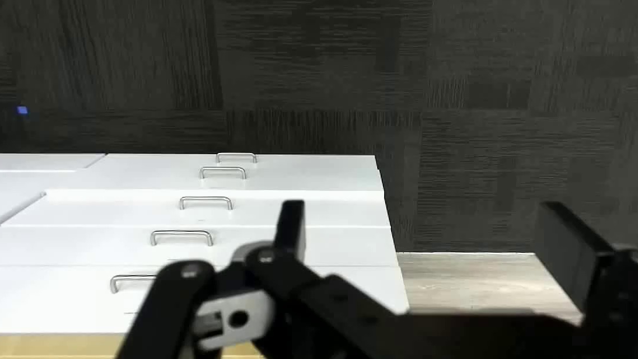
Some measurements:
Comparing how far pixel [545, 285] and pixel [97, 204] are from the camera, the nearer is pixel [97, 204].
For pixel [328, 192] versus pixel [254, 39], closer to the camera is pixel [328, 192].
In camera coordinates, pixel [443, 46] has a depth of 1.26 m.
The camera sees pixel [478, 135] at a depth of 1.38 m.
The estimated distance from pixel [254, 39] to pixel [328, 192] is 0.55 m.
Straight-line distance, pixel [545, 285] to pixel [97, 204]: 1.53 m.
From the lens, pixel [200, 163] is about 1.22 m away.
